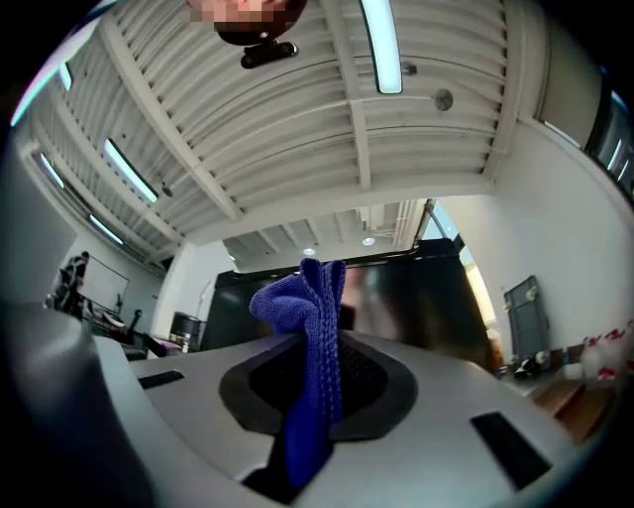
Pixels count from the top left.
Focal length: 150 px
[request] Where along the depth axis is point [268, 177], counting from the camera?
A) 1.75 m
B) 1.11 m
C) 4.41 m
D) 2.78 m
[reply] A
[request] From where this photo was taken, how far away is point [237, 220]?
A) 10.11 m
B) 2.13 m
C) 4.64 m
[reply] B
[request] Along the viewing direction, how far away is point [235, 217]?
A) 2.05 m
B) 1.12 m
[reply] A
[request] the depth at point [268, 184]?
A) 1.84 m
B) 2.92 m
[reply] A
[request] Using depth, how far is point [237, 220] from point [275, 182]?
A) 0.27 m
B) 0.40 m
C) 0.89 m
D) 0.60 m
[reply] C
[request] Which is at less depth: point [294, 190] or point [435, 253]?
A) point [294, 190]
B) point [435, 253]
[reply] B
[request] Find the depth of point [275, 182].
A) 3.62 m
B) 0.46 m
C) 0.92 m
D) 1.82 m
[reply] D
